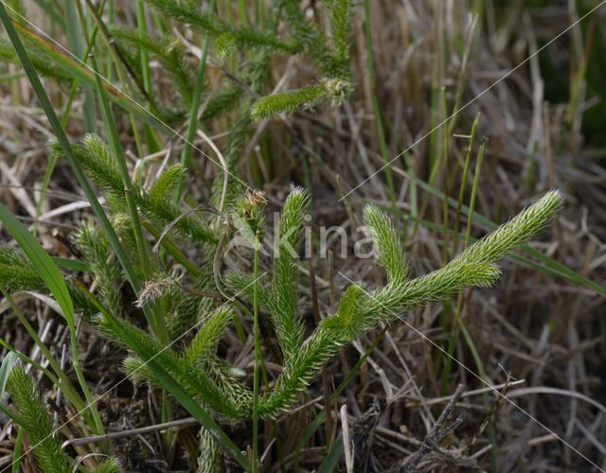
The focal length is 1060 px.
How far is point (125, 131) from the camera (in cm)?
60.3
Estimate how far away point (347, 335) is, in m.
0.419
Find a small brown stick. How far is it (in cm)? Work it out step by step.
Pixel: (488, 417)
Edge pixels: (464, 455), (511, 377)
Size in pixels = √((511 − 464)² + (455 − 377)²) = 91 px
Actual size ≈ 4.0 cm
Distance from the camera = focal length × actual size / size in pixels = 1060 × 4.0 / 91 = 46.6 cm
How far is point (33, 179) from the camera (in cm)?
60.4
